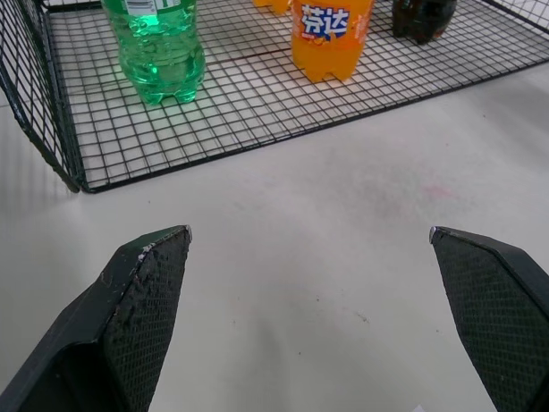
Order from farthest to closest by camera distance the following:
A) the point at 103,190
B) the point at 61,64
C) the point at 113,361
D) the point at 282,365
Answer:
the point at 61,64
the point at 103,190
the point at 282,365
the point at 113,361

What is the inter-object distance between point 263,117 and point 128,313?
0.731ft

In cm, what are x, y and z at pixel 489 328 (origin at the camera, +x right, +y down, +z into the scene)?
(4.6, 2.6, 7.4)

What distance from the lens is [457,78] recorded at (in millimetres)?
317

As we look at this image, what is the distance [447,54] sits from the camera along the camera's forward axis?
13.67 inches

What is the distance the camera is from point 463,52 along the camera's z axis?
35.0 centimetres

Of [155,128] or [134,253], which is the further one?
[155,128]

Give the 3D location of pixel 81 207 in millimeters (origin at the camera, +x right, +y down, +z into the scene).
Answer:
(-111, 1, 204)

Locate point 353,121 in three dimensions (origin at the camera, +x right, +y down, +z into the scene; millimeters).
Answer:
(61, -65, 270)

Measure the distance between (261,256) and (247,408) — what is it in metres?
0.07

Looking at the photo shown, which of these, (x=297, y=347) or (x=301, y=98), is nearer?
(x=297, y=347)

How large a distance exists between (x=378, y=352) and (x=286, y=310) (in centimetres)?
4.6

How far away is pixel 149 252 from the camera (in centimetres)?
7.6

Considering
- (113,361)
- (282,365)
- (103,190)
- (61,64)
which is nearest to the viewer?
(113,361)

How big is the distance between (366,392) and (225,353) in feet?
0.20

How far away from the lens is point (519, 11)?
0.41 m

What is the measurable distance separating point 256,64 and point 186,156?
0.13 metres

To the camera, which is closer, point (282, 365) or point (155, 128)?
point (282, 365)

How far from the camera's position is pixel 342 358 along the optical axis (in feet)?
0.51

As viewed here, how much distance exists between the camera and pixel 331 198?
0.714ft

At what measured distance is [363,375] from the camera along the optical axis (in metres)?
0.15

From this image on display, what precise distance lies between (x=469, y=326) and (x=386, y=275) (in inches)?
4.07

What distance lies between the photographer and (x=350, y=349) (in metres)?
0.16
